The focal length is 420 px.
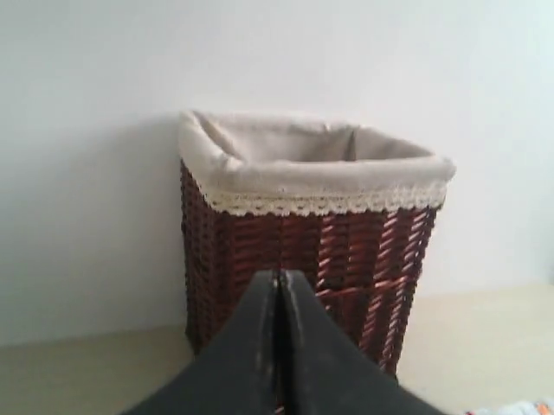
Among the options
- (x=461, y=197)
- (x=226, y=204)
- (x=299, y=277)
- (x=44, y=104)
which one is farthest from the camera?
(x=461, y=197)

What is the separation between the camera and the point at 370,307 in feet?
1.783

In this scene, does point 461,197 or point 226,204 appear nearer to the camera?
point 226,204

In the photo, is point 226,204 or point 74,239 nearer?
point 226,204

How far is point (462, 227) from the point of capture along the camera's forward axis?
852mm

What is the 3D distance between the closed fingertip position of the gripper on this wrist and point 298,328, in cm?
3.5

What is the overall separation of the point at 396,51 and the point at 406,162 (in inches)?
10.18

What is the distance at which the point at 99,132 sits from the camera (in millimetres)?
586

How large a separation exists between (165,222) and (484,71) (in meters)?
0.584

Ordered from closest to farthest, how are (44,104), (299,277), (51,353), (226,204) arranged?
(299,277) → (226,204) → (44,104) → (51,353)

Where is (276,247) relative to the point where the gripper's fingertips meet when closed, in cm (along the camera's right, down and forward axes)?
(0.0, 3.4, 35.1)

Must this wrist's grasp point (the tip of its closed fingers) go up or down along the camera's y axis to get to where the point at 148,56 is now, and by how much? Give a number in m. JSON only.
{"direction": "up", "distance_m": 0.205}

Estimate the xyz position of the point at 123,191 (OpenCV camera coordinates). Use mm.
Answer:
(-223, 5, 628)

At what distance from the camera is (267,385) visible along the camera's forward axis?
68 millimetres

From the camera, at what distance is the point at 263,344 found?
0.261 feet

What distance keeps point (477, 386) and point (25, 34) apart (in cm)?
81.6

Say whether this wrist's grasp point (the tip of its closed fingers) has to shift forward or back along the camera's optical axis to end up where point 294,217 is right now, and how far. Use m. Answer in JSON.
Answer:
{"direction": "forward", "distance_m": 0.342}

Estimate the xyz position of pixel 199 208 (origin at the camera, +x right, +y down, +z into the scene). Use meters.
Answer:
(-0.092, 0.025, 0.514)

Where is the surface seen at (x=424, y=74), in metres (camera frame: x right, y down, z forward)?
(0.241, -0.184, 0.693)

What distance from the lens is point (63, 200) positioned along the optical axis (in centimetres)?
60.8

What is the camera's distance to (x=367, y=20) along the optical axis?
0.629 metres

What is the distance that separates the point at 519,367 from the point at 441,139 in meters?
0.414

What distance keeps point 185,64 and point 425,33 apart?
1.215ft

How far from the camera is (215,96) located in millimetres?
611

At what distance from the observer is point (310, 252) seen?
0.485m

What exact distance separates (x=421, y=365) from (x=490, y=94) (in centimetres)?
47.9

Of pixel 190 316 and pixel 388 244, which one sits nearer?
pixel 388 244
